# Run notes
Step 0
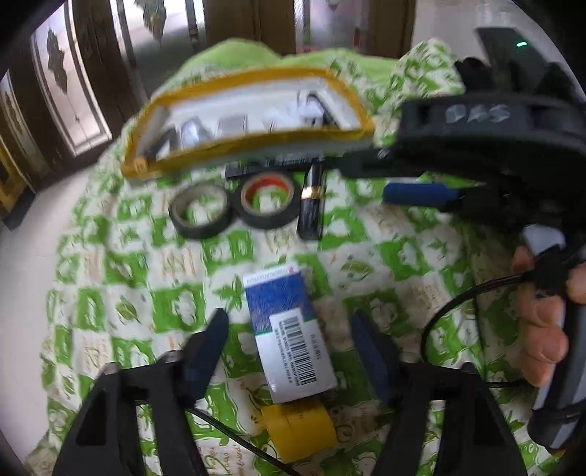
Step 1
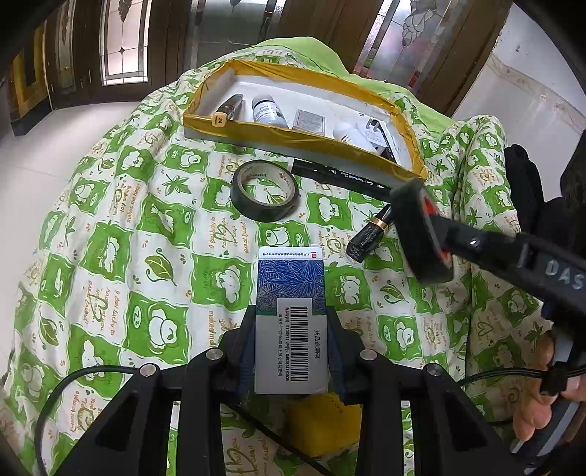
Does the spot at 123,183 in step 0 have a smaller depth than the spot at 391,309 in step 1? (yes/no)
no
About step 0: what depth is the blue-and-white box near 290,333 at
roughly 111 millimeters
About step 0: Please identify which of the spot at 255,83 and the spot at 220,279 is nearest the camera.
the spot at 220,279
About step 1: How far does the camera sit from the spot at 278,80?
roughly 289 millimeters
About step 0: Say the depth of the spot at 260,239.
roughly 181 millimeters
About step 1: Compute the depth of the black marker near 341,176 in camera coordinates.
roughly 216 millimeters
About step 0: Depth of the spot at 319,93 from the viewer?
roughly 302 millimeters
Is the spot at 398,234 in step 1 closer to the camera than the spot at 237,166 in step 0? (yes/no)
yes
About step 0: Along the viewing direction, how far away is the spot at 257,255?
roughly 173 millimeters
